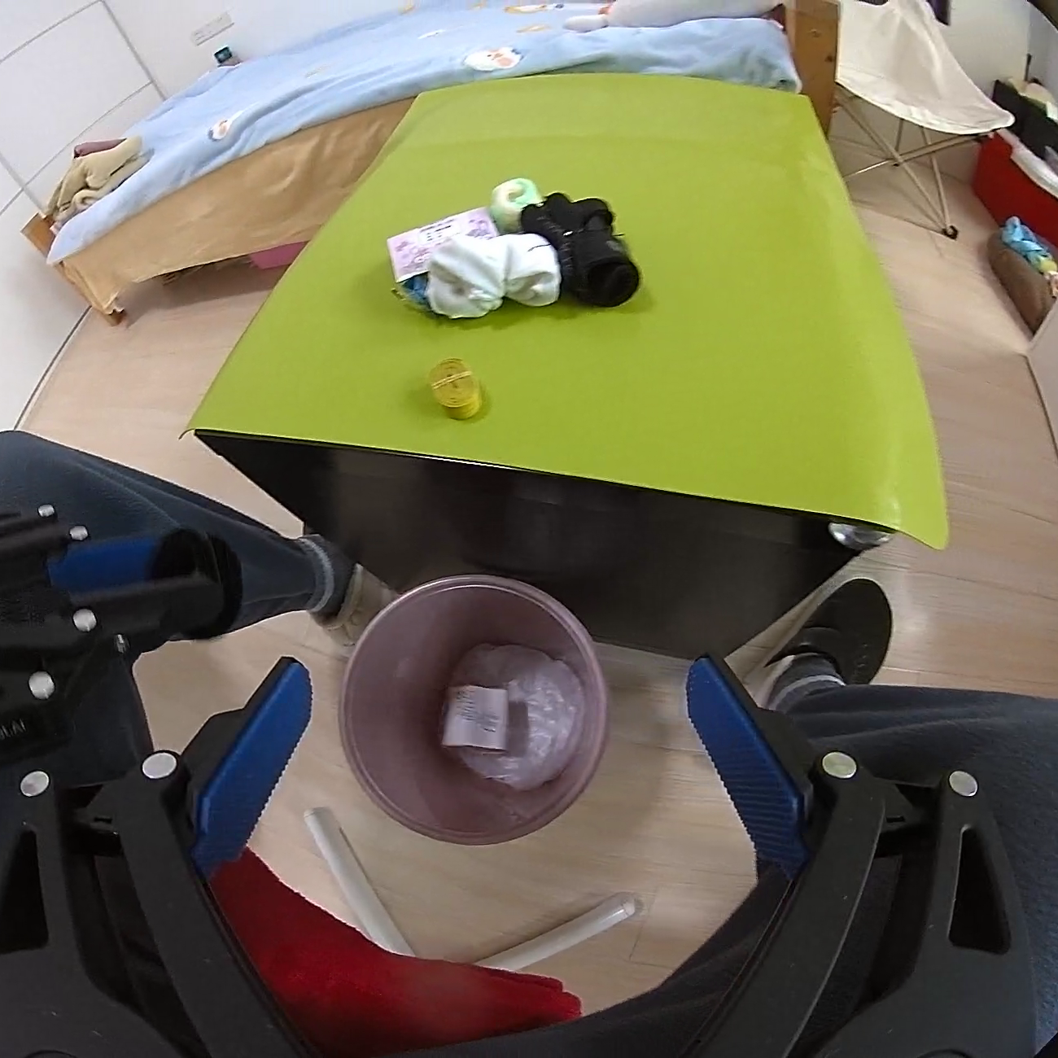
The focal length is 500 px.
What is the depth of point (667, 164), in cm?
30.1
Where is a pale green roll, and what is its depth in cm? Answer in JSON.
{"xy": [514, 196], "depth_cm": 25.6}
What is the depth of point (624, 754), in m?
0.496
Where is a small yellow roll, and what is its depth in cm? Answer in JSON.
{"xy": [456, 389], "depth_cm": 22.7}
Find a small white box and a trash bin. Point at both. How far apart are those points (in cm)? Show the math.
Small white box: pixel (476, 717), depth ≈ 51.2 cm
Trash bin: pixel (366, 733), depth ≈ 38.3 cm
Offset across the image ≈ 9.3 cm
Depth offset = 51.2 - 38.3 = 12.9 cm
Total distance = √(offset across the image² + depth offset²) = √(9.3² + 12.9²) = 15.9 cm
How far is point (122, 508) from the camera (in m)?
0.240
